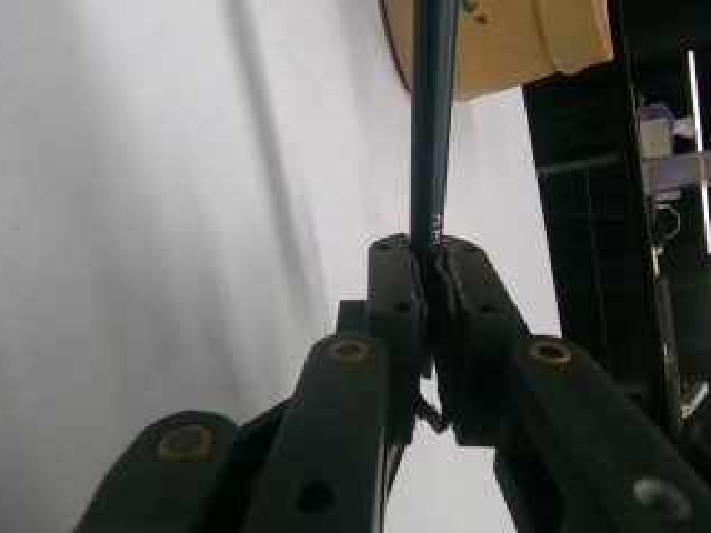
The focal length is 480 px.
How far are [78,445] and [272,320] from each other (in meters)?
0.05

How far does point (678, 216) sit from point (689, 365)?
477mm

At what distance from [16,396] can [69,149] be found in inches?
1.67

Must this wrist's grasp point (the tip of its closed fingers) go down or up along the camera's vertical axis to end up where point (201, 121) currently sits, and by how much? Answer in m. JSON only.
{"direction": "up", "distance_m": 0.040}

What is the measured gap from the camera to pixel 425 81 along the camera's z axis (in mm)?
74

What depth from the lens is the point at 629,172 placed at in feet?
3.26

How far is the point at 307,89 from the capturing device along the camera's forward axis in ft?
0.48

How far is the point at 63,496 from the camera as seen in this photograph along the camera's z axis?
8.1 cm

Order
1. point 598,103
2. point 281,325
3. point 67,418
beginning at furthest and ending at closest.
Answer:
1. point 598,103
2. point 281,325
3. point 67,418

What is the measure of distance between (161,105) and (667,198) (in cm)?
147.9

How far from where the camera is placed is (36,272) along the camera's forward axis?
8.2 cm

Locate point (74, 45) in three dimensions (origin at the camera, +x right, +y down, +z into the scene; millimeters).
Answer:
(-51, -41, 91)

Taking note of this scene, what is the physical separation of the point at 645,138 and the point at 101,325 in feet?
4.15

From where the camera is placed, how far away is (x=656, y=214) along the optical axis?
1166 mm

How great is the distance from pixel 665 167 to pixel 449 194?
1.10 m

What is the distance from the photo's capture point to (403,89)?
0.20m

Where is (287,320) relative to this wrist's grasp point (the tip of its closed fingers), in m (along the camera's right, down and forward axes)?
(-0.033, 0.008, 0.018)

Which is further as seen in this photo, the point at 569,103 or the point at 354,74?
the point at 569,103

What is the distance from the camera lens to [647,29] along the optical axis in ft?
4.43

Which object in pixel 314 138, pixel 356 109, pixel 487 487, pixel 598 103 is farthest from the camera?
pixel 598 103

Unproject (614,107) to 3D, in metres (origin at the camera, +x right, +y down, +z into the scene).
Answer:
(0.556, -0.341, 1.000)

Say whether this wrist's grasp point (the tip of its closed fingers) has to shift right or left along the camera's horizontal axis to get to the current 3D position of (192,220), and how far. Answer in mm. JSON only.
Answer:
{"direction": "left", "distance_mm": 51}

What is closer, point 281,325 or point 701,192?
point 281,325

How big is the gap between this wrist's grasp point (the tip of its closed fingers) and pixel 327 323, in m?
0.04

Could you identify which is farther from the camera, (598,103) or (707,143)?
(598,103)

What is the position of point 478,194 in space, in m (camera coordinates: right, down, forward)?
(0.070, -0.041, 0.270)

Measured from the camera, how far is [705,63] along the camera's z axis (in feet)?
4.08
